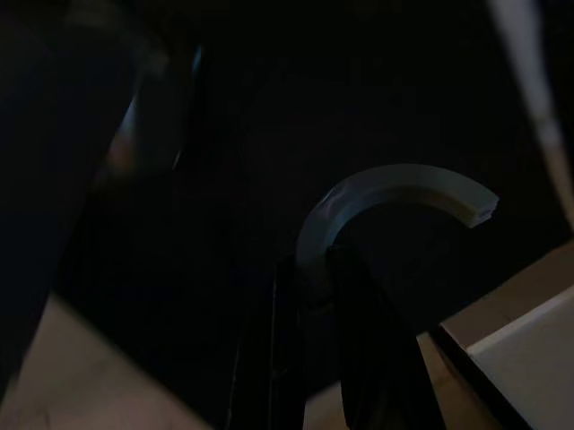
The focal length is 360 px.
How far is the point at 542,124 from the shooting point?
538 mm

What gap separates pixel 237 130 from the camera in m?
0.46

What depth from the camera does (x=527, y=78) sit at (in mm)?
510

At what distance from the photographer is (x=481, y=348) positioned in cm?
75.3

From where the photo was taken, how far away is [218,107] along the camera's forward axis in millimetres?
446

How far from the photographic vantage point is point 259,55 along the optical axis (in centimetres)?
43.5

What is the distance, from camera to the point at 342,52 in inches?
17.71

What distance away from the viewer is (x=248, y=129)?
45.9 cm
